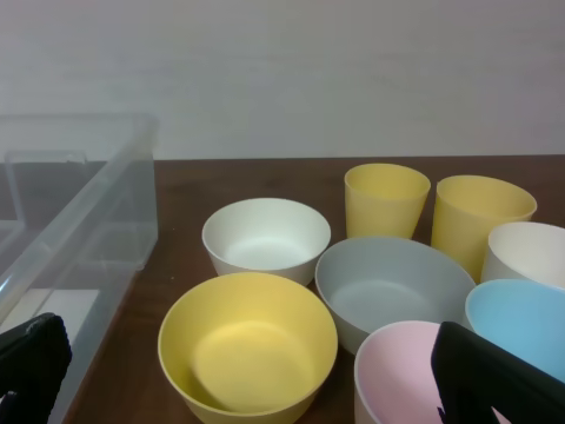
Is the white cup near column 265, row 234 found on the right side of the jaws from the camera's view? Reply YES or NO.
YES
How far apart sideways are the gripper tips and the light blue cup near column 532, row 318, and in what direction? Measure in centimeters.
right: 17.8
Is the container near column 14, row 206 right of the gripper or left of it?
left
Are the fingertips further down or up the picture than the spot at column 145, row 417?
up
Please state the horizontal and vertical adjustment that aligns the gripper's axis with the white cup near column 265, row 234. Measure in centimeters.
right: 2.0 and down: 12.3
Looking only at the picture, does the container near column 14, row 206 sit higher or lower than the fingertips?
higher
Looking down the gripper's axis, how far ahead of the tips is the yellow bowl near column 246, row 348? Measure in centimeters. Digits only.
15.2
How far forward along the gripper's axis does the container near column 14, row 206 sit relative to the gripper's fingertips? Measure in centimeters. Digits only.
33.5
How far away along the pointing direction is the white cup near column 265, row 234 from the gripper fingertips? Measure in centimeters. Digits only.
29.0
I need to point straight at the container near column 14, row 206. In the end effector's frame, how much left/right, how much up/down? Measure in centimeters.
left: 27.4 and down: 11.1
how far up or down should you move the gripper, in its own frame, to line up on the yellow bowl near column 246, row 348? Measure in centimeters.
down: 14.8
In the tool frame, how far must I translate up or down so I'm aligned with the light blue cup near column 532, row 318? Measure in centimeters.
down: 8.8
